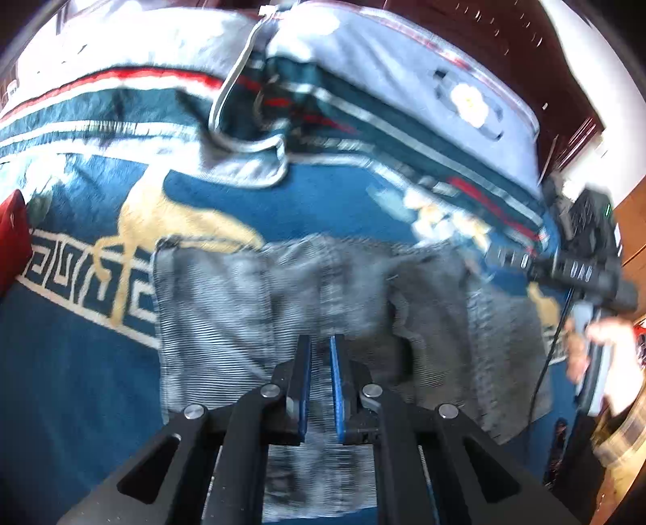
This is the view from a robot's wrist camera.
Depth of pixel <421, 143> minus depth of pixel <226, 136>? I need it in cm. Round it. Reply in plain English.
Around 10 cm deeper.
What's the length of the vector from pixel <378, 306> to pixel <421, 143>? I need it in cm. Round it. Reply in plain English.
My estimate is 31 cm.
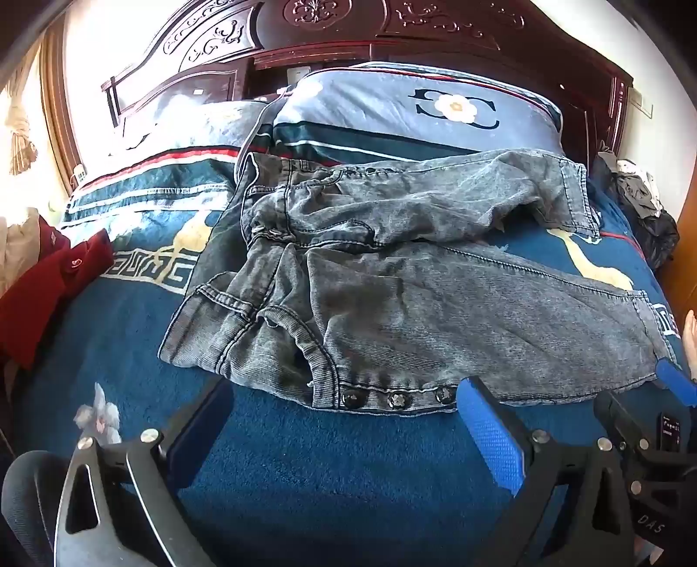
Depth of pixel <421, 139> minus depth of pixel <240, 421>? I need it in cm. Round it. Reply in plain English.
Around 24 cm deeper.
What's the length of the vector from pixel <221, 341> to pixel <240, 421>? I need it in cm. Round it. Reply in plain English.
My estimate is 6 cm.
